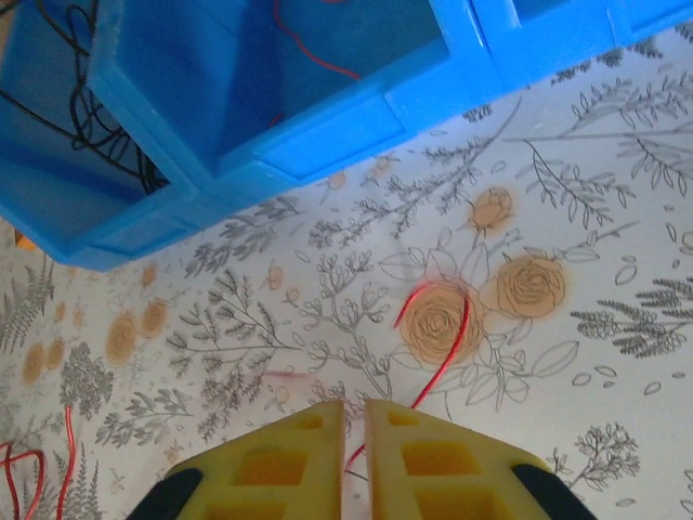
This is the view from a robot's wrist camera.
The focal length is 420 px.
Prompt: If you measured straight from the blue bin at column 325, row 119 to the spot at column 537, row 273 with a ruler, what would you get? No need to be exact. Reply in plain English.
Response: Around 111 millimetres.

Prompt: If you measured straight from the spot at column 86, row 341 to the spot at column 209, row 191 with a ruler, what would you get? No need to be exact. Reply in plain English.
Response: Around 226 millimetres.

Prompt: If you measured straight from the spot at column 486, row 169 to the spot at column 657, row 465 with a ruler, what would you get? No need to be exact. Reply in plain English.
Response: Around 130 millimetres.

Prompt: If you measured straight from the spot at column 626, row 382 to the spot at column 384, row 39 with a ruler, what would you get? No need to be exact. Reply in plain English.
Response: Around 215 millimetres.

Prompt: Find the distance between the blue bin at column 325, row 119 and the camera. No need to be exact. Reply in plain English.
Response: The blue bin at column 325, row 119 sits about 185 millimetres away.

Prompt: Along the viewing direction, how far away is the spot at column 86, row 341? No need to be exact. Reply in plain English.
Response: It's 355 millimetres away.

